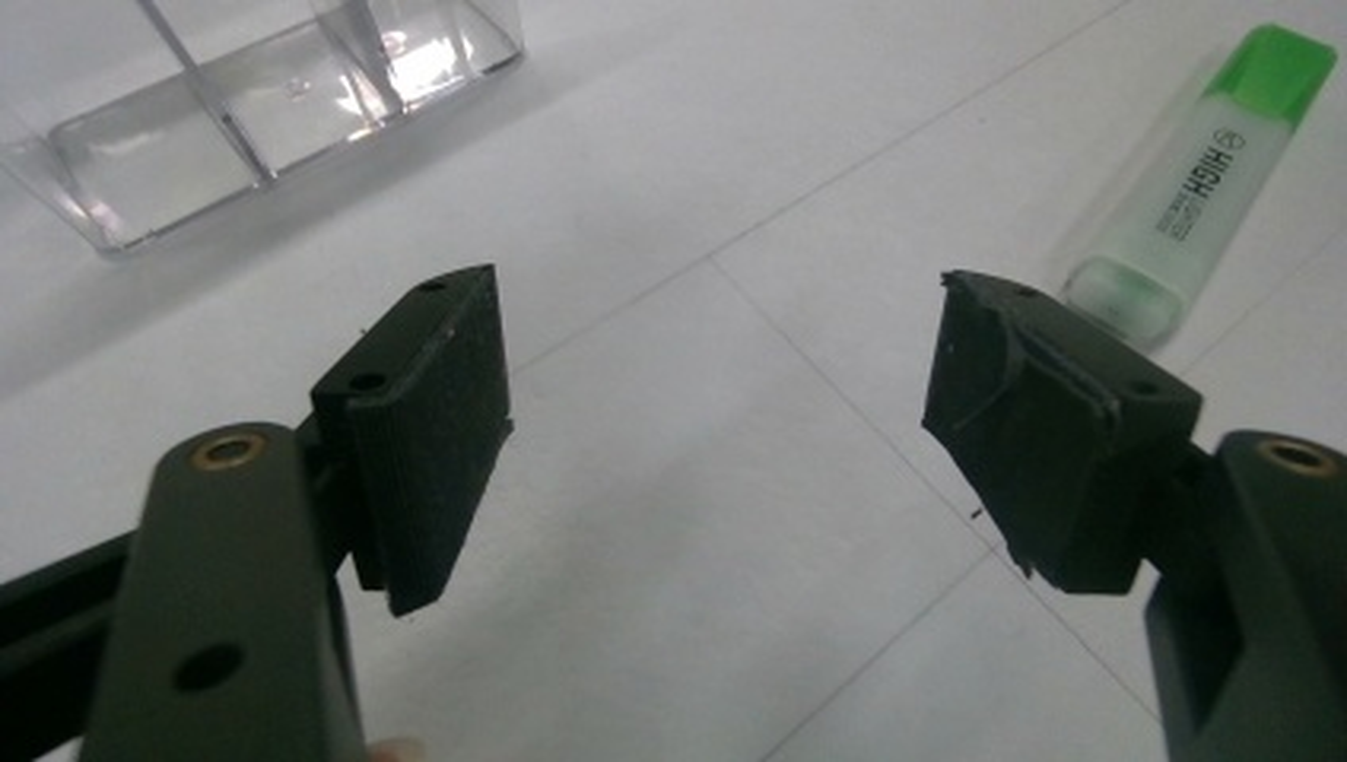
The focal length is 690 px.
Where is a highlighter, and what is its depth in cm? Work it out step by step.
Location: (1208, 176)
Endpoints: (1161, 149), (1248, 207)
Apparent size = sqrt((1248 - 1161)^2 + (207 - 149)^2) = 105 px
Physical size: about 2.5 cm
Depth = focal length * physical size / apparent size = 690 * 2.5 / 105 = 16.4 cm
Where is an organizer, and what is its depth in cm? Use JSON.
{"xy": [255, 109], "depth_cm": 19.4}
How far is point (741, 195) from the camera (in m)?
0.185
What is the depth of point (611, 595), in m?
0.137
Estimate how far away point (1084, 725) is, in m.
0.128
